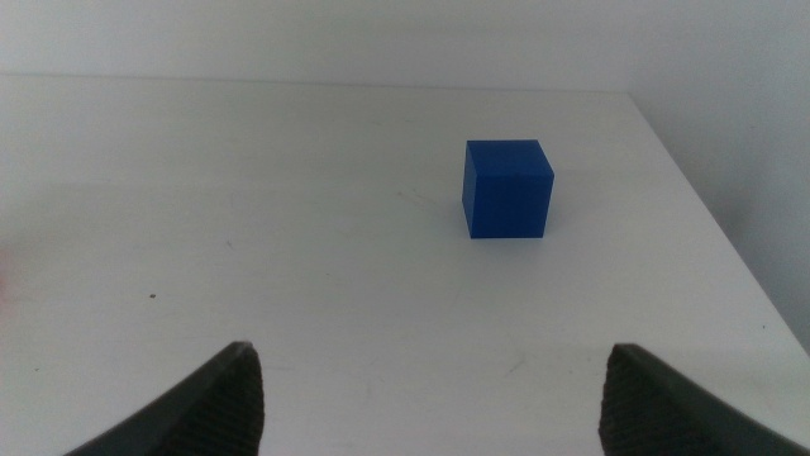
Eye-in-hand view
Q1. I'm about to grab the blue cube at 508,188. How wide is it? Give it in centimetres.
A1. Around 6.0 centimetres across.

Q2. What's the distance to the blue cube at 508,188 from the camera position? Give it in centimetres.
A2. I'd estimate 37.6 centimetres.

